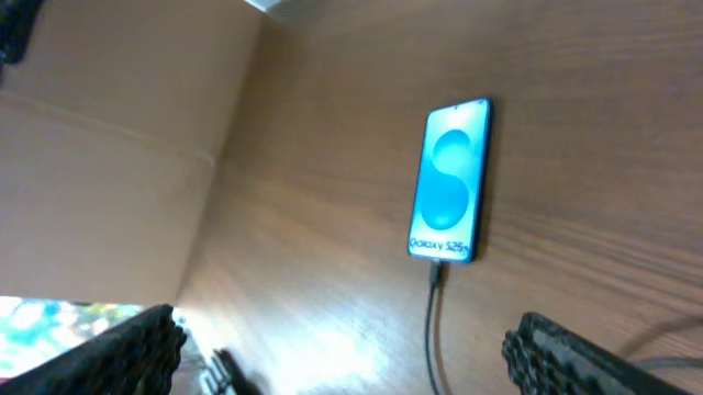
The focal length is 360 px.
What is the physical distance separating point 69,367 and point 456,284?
1.004 ft

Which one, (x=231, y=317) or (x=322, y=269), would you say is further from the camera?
(x=231, y=317)

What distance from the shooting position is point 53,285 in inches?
30.20

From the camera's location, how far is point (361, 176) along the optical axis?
1.535 feet

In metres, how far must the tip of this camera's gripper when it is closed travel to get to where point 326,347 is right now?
0.37

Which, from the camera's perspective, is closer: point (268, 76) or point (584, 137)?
point (584, 137)

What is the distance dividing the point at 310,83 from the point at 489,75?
14.57 inches

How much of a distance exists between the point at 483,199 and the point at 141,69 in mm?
819

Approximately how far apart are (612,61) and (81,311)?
265.3cm

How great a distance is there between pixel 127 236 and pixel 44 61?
397mm

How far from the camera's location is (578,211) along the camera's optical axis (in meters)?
0.26

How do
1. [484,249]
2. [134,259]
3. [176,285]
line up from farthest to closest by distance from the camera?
[176,285], [134,259], [484,249]

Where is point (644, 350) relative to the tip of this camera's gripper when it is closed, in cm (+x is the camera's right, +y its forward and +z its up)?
(18.1, 12.2, -6.0)

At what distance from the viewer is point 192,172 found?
90.4cm

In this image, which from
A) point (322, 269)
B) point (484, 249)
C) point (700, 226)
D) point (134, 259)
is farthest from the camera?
point (134, 259)

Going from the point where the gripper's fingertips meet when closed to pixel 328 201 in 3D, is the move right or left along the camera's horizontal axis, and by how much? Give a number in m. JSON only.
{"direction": "left", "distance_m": 0.027}

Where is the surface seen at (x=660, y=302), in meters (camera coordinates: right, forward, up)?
(0.191, 0.216, -0.065)

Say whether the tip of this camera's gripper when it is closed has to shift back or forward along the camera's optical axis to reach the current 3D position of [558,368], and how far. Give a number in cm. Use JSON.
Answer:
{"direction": "back", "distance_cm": 1.9}

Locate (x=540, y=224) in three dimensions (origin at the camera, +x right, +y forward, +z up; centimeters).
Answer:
(15.3, 28.1, -2.2)

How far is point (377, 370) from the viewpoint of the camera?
1.211ft

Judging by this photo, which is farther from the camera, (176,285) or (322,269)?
(176,285)

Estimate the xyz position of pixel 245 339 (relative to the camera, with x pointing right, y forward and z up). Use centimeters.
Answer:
(-17.2, 59.4, -24.0)

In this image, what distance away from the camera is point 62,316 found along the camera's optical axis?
2.03 m

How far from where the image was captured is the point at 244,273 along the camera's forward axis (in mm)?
659

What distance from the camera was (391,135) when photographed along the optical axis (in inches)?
17.48

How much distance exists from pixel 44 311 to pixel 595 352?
265.3cm

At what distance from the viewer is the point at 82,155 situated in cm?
76.5
